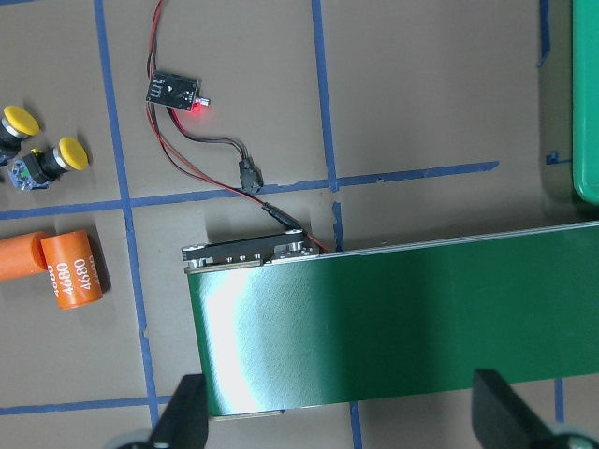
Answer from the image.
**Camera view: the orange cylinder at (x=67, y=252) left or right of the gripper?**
left

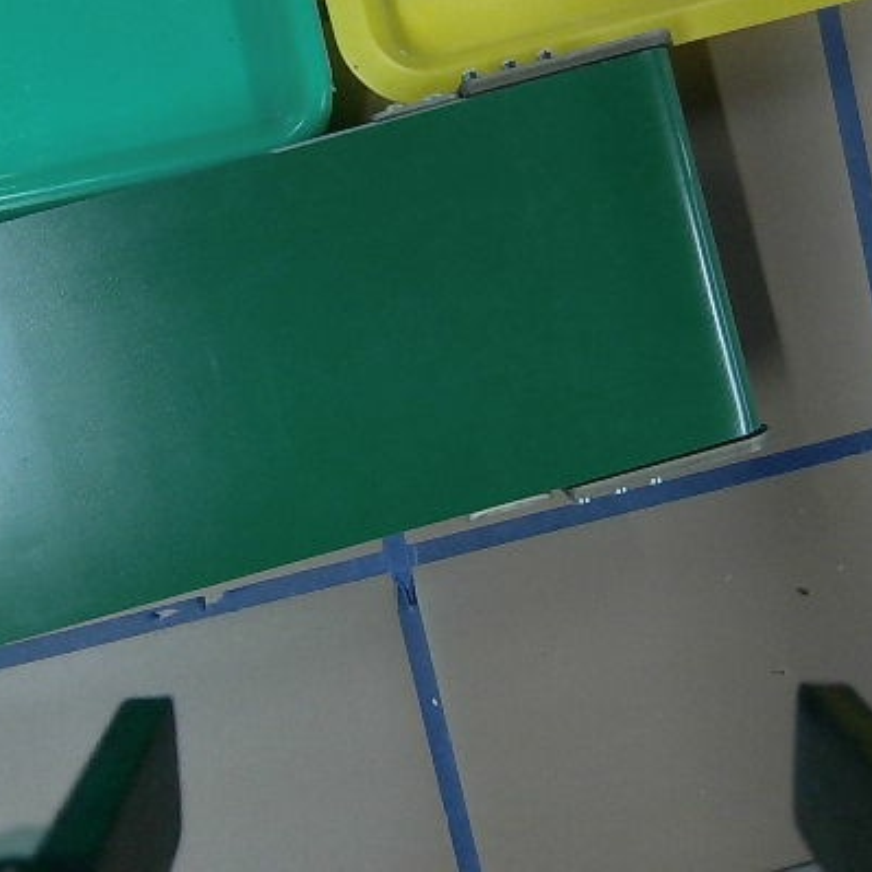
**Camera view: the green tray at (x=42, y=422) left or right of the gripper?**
left

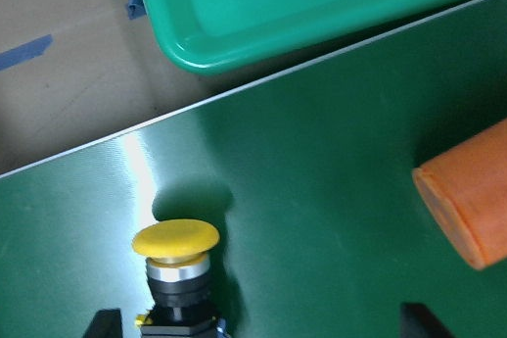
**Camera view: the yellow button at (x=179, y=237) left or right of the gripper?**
left

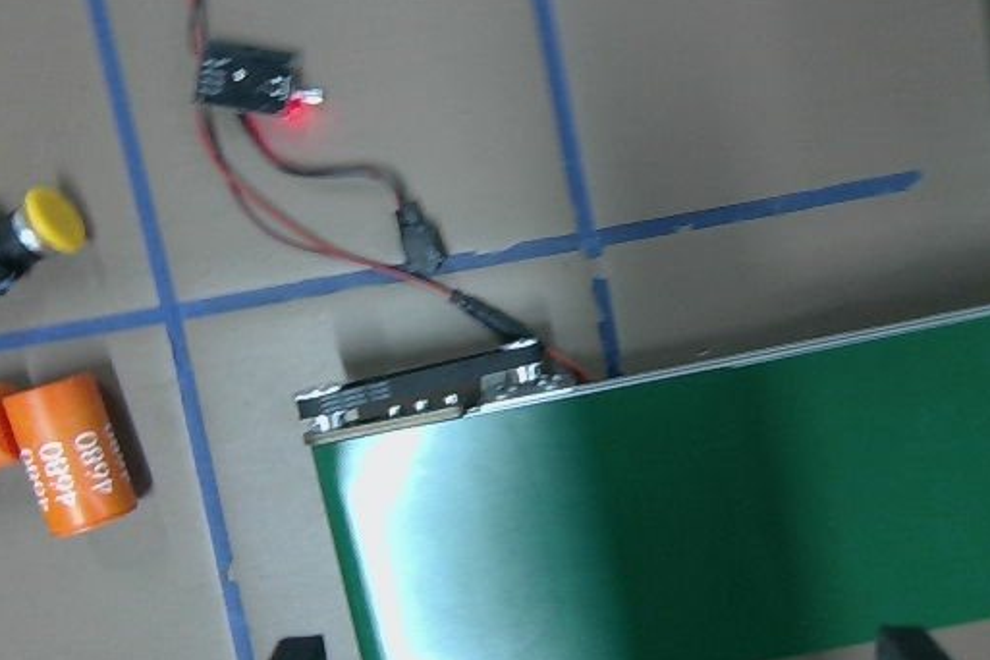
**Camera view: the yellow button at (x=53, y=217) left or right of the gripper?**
left

